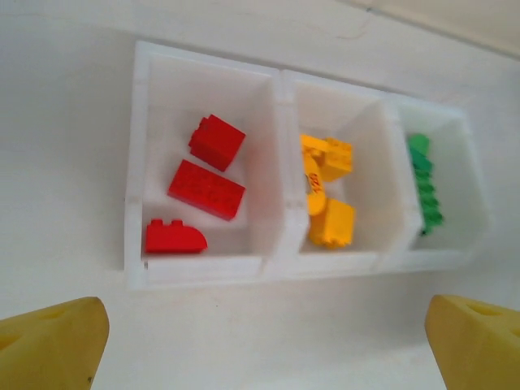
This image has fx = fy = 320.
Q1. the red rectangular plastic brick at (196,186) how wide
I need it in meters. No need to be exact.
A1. 0.03 meters

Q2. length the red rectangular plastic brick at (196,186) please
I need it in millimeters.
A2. 63 millimeters

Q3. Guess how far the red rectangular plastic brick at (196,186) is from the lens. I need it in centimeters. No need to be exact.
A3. 28 centimeters

